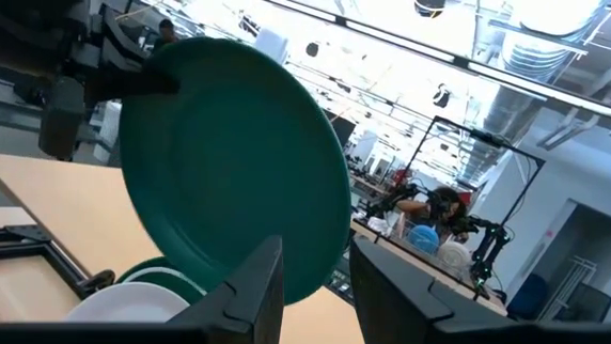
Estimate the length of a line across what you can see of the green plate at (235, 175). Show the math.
Actual span: about 25.4 cm
Opposite edges: (149, 58), (320, 286)
Span in pixels = sqrt((320 - 149)^2 + (286 - 58)^2) = 285 px
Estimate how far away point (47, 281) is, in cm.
61.4
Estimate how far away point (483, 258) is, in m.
2.423
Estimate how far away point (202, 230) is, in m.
0.393
